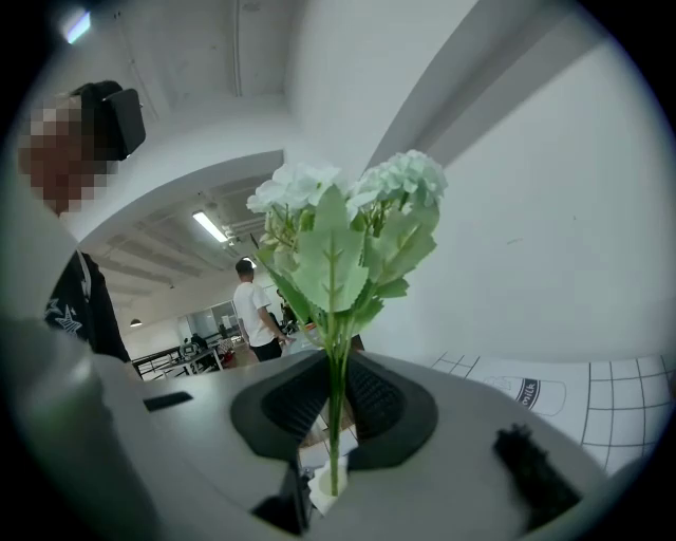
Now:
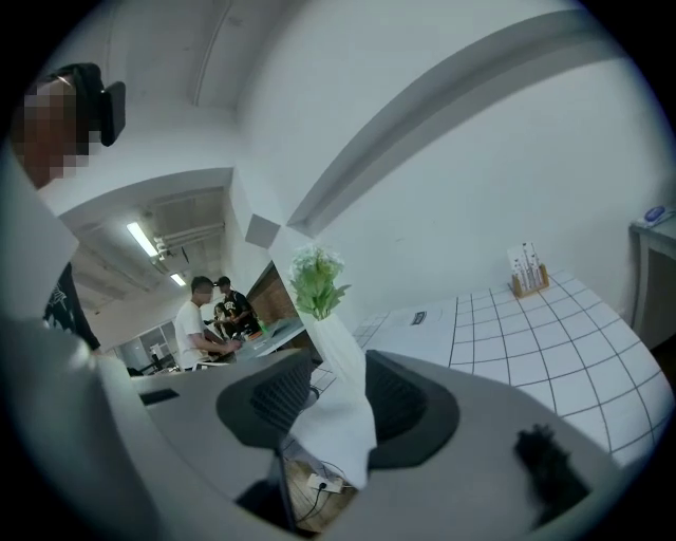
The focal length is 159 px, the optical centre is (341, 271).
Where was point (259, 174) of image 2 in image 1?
[311, 153]
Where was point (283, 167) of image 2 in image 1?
[336, 138]
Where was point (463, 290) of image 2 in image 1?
out of view
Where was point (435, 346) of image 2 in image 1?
out of view
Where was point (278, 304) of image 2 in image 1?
hidden
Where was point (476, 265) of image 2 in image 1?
out of view
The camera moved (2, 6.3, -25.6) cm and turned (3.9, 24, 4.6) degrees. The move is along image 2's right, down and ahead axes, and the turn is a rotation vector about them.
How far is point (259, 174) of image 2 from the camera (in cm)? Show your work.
Match in image 1: (311, 153)
Lens distortion: too large to triangulate
Estimated depth ≈ 101.1 cm
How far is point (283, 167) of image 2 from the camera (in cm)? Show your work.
Match in image 1: (336, 138)
Lens distortion: too large to triangulate
Estimated depth ≈ 85.1 cm
